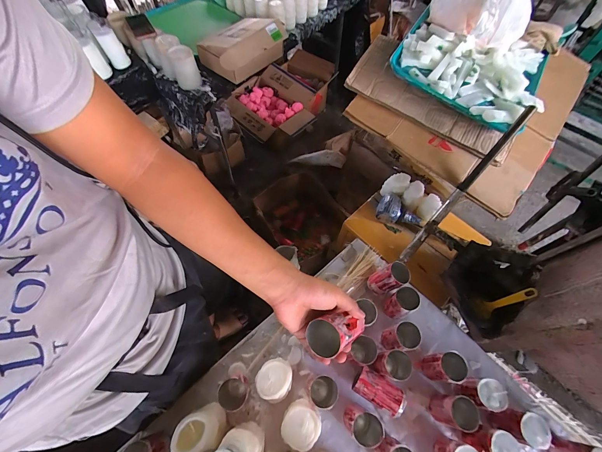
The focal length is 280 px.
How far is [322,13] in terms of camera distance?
1.21m

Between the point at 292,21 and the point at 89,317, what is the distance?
4.152 ft

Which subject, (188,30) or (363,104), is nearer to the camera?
(363,104)

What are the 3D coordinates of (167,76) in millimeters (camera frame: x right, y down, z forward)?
(-482, -541, 998)

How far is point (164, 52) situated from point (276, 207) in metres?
0.83

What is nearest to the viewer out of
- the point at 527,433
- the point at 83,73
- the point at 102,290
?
the point at 83,73

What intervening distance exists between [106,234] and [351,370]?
52.0cm

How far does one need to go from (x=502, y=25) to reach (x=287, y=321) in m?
0.85

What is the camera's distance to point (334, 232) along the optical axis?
1.47 meters

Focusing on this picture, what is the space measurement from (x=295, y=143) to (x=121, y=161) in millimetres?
1495

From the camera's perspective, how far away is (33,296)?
22.8 cm

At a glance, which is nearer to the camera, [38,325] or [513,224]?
[38,325]

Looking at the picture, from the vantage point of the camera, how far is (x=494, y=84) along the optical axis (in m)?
0.68

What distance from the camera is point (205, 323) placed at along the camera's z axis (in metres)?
0.58

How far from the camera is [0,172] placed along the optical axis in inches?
8.06

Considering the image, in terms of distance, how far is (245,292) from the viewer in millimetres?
1286

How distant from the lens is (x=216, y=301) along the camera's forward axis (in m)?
0.95

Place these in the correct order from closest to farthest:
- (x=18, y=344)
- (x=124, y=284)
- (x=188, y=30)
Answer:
(x=18, y=344)
(x=124, y=284)
(x=188, y=30)

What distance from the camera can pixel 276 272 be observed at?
36.9cm

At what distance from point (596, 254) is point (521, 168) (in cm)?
24.7

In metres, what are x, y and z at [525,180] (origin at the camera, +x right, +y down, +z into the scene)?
(0.529, -0.107, 0.649)

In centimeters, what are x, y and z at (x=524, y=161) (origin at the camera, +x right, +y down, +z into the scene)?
(53.6, -15.4, 66.2)

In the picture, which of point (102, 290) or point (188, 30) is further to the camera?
point (188, 30)
